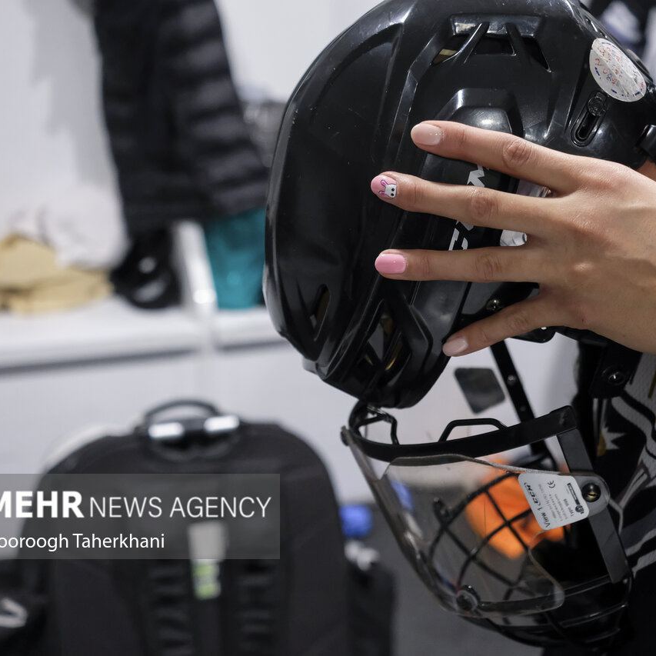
[request] check: width of the white label tag on helmet seen at (553, 498) < 20 mm?
[reply] Nope
[request] I want to know how far the white label tag on helmet seen at (553, 498) is from the camera.
[reply] Approx. 491 mm
[request] Find the distance between the clear visor shield seen at (481, 524) and the white label tag on helmet seen at (553, 498).
[reply] Approx. 72 mm
